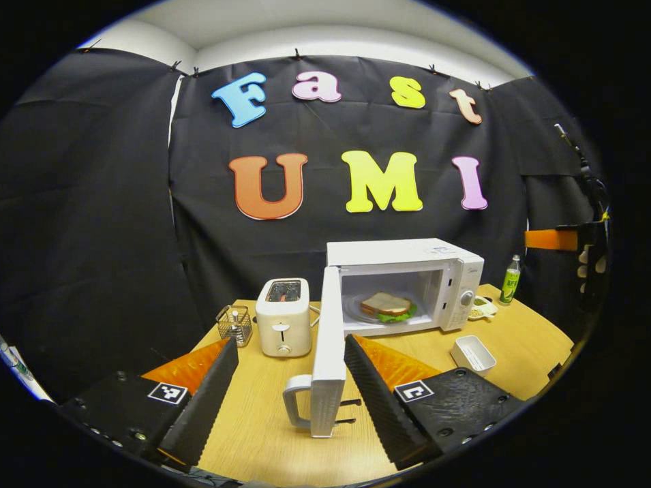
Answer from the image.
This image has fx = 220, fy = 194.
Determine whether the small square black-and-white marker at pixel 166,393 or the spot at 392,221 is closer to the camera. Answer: the small square black-and-white marker at pixel 166,393
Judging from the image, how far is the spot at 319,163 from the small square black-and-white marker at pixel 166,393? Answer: 35.4 in
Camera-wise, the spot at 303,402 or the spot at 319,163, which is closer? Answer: the spot at 303,402
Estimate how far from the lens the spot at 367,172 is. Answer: 34.0 in
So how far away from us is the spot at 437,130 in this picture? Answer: 32.9 in
